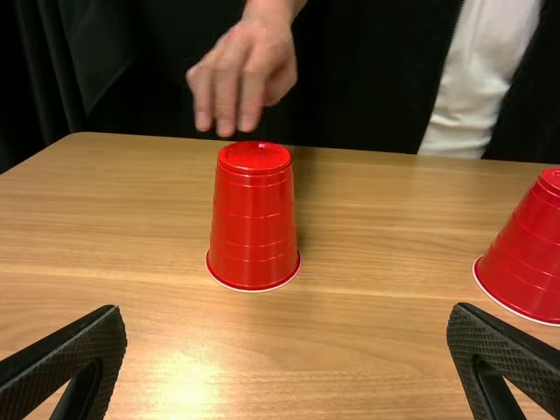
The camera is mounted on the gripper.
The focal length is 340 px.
Prompt: Give me the depth of pixel (538, 38).
(a) 79.7 cm (b) 117.7 cm (c) 54.0 cm (d) 173.8 cm
Response: (c)

Prompt: i need the depth for pixel (242, 276)
(a) 30.7 cm (b) 45.9 cm
Response: (a)

Prompt: Report the depth value at pixel (76, 49).
(a) 31.0 cm (b) 16.0 cm (c) 59.8 cm (d) 115.5 cm
Response: (c)

Prompt: how far away is pixel (242, 276) from pixel (48, 349)
(a) 54.0 cm (b) 5.1 cm (c) 11.2 cm (d) 24.6 cm
Response: (d)

Prompt: what depth is pixel (179, 362) at
(a) 24.4 cm (b) 37.5 cm
Response: (a)

